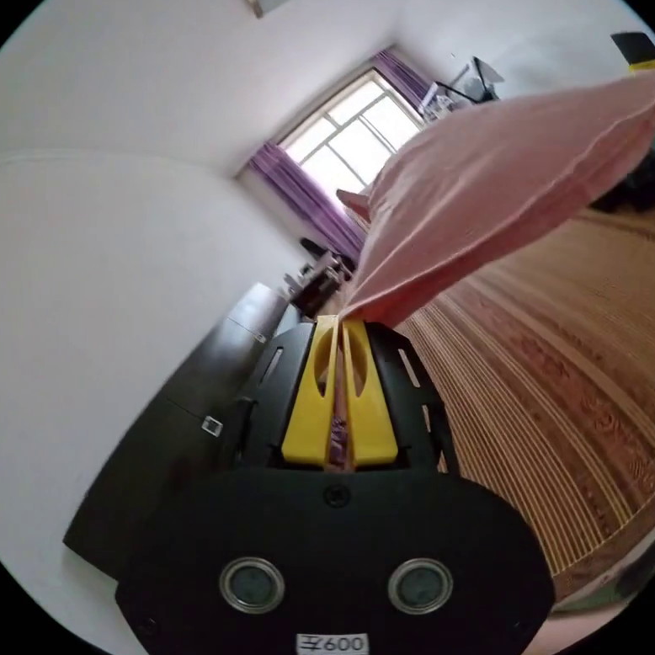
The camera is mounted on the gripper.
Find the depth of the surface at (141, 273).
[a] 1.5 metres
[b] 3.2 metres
a
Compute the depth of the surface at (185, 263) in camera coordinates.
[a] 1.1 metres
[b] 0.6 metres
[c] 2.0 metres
c
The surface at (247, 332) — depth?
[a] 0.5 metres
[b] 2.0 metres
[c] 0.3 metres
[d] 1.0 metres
b
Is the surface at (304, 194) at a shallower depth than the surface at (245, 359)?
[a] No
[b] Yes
a
